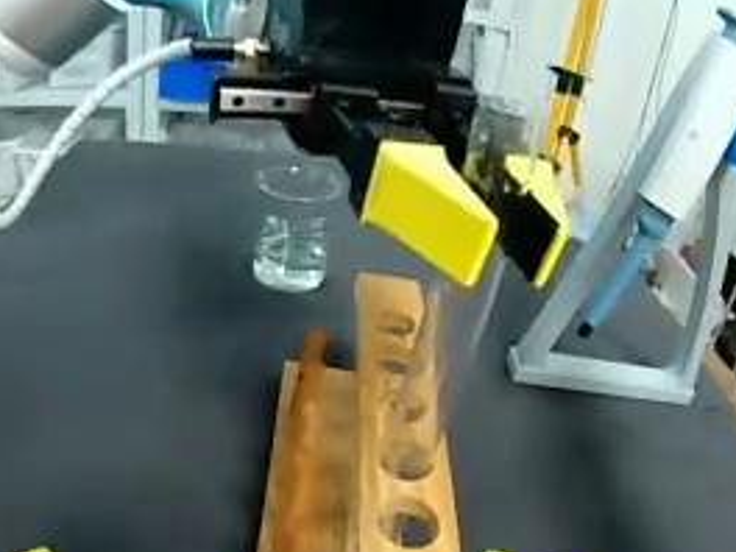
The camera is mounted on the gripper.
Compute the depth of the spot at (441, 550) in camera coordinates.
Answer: 177 mm
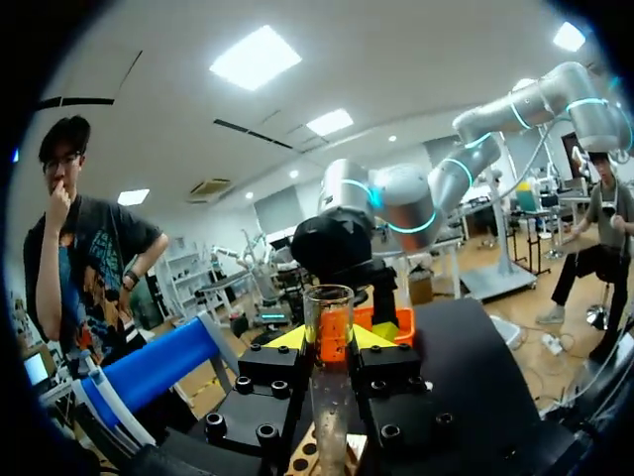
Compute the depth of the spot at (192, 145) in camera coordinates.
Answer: 2067 mm
